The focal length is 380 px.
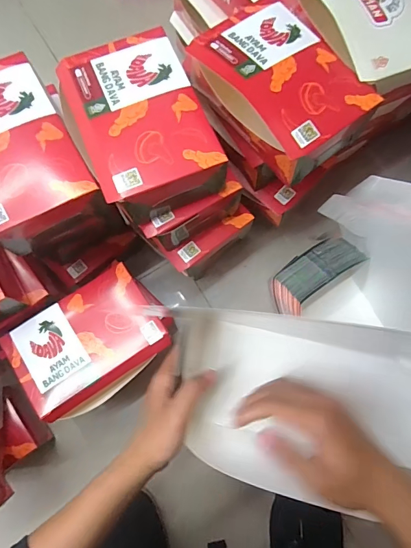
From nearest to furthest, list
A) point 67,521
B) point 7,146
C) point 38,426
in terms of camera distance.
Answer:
point 67,521 < point 7,146 < point 38,426

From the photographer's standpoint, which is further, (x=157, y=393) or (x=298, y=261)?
(x=298, y=261)

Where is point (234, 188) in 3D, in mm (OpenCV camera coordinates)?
(33, -97, 429)

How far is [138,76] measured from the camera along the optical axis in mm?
384

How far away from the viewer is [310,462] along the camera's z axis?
0.978 feet

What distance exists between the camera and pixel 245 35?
38.4 cm

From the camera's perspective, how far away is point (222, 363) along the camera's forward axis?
386 mm

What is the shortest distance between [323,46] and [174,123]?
0.177m

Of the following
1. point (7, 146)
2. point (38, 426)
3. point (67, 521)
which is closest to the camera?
point (67, 521)

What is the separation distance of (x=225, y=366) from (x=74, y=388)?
0.600 feet

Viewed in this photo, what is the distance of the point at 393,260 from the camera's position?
500 millimetres

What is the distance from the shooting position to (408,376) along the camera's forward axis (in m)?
0.353

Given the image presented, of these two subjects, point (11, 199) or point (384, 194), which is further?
point (384, 194)

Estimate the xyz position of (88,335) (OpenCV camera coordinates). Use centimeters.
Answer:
(-13.8, 7.2, 44.9)

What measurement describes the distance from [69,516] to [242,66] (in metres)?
0.438

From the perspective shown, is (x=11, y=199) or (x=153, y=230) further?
(x=153, y=230)

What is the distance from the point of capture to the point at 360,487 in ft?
0.951

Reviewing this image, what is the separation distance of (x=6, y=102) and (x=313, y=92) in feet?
0.982

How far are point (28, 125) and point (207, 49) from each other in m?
0.191

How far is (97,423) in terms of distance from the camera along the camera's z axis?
0.567m

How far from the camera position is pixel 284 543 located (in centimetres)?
49.5

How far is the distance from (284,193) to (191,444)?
31.5cm

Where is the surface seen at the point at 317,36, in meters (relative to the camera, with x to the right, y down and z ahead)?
(0.117, -0.248, 0.398)
